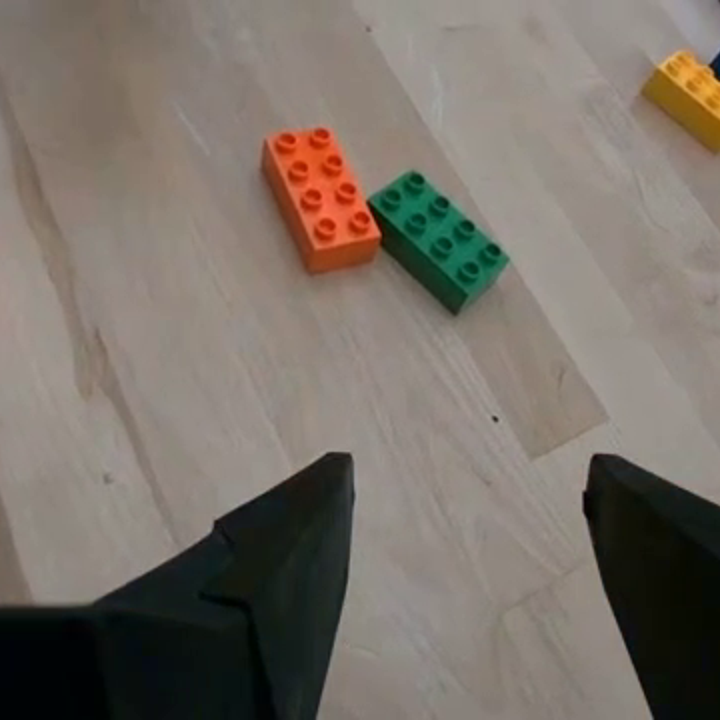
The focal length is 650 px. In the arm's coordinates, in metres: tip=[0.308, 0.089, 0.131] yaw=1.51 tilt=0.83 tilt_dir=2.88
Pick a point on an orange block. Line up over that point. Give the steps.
Orange block: pixel (319, 197)
Where the gripper would land: (360, 582)
Offset right in the picture ≈ -0.027 m
Offset up in the picture ≈ 0.156 m
Picture right, in the arm's axes = (cos(yaw), sin(yaw)) = (cos(1.51), sin(1.51)) = (0.061, 0.998)
Picture up, in the arm's axes = (-sin(yaw), cos(yaw)) = (-0.998, 0.061)
Move = offset right * picture right + offset up * picture up = -0.027 * (0.061, 0.998) + 0.156 * (-0.998, 0.061) = (-0.157, -0.017) m
Goal = tip + move = (0.308, 0.089) + (-0.157, -0.017) = (0.151, 0.072) m
Distance to move = sqrt((-0.157)^2 + (-0.017)^2) = 0.158 m
Already lined up (within 0.02 m)? 0.158 >= 0.02, so no
